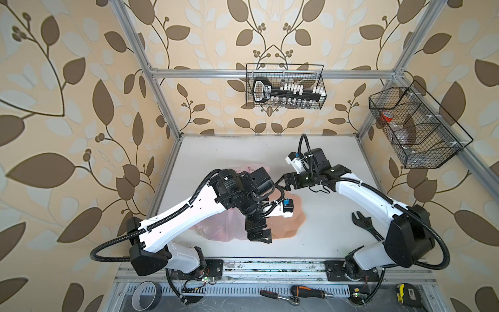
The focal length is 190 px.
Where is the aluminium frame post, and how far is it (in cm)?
(177, 131), 123.9 cm
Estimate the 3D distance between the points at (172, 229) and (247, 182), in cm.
19.7
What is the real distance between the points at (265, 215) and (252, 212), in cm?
3.8
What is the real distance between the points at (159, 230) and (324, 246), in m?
0.686
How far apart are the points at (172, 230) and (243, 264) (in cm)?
48.2
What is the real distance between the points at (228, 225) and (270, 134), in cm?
69.1
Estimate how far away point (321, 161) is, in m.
0.660
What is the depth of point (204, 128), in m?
1.237
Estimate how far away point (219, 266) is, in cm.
75.6
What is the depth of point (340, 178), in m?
0.586
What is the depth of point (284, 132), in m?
1.253
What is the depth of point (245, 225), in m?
0.550
